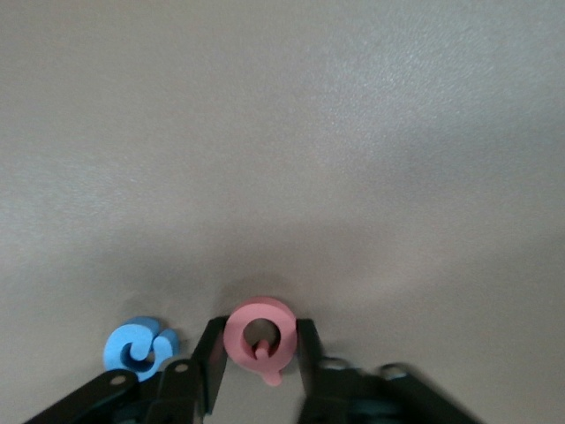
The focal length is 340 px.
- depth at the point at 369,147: 5.8 in
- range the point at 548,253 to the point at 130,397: 6.8 in
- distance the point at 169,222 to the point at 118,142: 1.6 in
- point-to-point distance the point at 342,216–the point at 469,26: 3.7 in
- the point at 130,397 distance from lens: 4.1 in
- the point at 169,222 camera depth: 6.0 in
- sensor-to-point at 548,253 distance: 5.8 in
